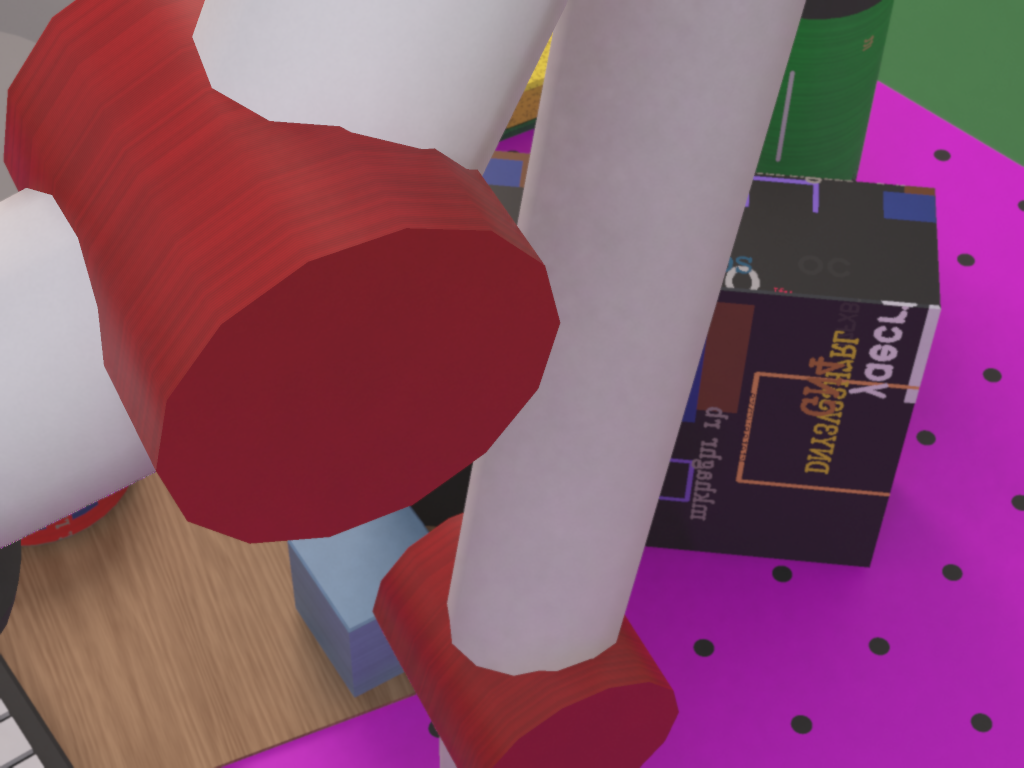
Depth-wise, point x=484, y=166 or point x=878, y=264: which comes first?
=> Between point x=484, y=166 and point x=878, y=264, the one more in the foreground is point x=484, y=166.
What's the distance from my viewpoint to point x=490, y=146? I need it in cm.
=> Point x=490, y=146 sits 28.6 centimetres from the camera.
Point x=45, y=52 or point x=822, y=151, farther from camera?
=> Comparing how far point x=45, y=52 and point x=822, y=151 are from the camera, the farther is point x=822, y=151.
